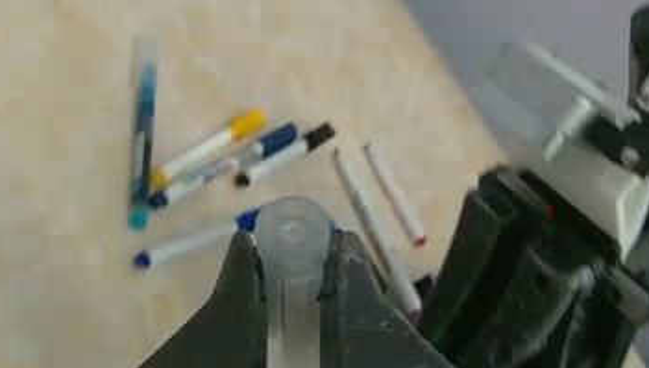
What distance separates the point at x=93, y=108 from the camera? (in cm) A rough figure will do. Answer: 46 centimetres
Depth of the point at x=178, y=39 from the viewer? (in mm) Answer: 533 millimetres
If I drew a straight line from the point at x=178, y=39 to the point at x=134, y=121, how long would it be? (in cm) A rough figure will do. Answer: 9 centimetres
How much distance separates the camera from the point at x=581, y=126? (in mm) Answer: 249 millimetres
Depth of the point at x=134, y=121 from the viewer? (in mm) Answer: 472 millimetres
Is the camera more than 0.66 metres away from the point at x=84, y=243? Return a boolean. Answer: false
